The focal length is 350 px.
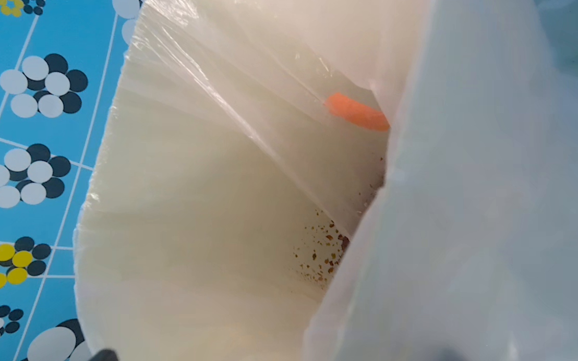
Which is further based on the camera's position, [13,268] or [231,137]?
[13,268]

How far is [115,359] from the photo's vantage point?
0.299ft

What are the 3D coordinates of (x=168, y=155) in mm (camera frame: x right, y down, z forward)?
(-84, -17, 240)

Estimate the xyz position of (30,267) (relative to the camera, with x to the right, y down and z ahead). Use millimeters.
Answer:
(-447, 140, 577)

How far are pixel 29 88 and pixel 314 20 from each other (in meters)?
0.553

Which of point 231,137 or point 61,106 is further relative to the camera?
point 61,106

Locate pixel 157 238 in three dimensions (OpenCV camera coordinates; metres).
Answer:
(-0.092, 0.038, 0.239)

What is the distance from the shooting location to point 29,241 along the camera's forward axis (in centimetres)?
56.8

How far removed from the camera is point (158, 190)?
241mm

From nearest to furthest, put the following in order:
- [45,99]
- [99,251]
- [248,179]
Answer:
[99,251], [248,179], [45,99]

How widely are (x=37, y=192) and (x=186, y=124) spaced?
0.480 metres

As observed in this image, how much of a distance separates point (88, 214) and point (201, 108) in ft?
0.326

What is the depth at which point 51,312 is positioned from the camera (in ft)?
2.020

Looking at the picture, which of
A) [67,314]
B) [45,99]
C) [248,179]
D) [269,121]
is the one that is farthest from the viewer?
[67,314]

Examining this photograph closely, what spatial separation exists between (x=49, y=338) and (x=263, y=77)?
26.47 inches

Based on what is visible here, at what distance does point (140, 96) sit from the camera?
0.224 metres

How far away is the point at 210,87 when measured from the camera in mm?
230

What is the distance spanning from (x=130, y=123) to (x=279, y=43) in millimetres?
110

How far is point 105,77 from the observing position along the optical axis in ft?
1.945

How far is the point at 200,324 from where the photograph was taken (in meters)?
0.219

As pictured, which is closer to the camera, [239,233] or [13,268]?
[239,233]

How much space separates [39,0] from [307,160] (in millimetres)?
528

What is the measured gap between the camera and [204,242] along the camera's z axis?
261mm
